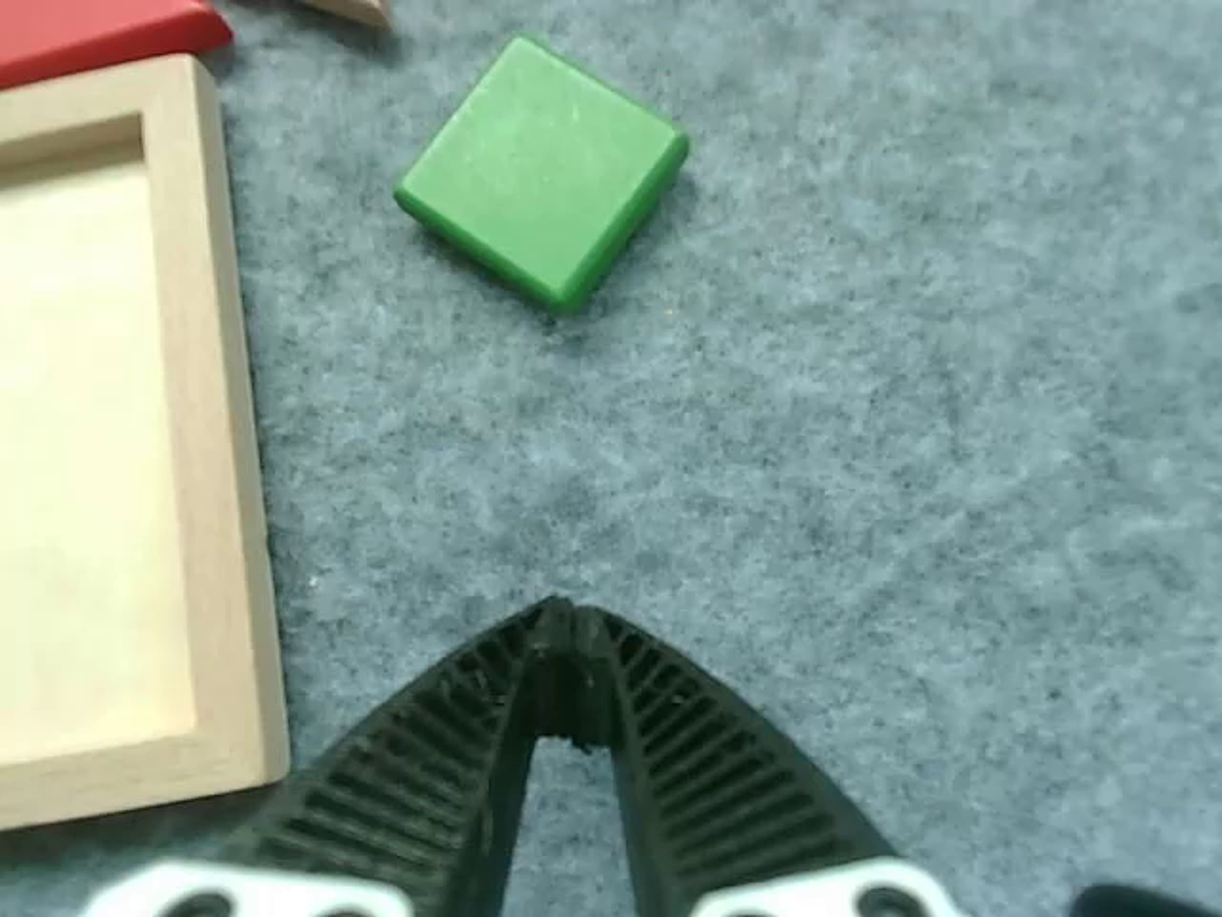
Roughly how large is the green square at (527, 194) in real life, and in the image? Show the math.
Actual size ≈ 3.6 cm
Endpoints: (478, 262), (607, 84)
Size in pixels = sqrt((607 - 478)^2 + (262 - 84)^2) = 220 px
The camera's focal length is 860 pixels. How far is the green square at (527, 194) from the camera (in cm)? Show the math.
Distance = focal length * actual size / size in pixels = 860 * 3.6 / 220 = 14.1 cm
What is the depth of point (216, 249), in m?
0.145
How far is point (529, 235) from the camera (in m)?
0.138
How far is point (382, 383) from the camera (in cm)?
14.6
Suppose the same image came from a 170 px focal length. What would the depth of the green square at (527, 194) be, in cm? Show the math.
Distance = focal length * actual size / size in pixels = 170 * 3.6 / 220 = 2.8 cm
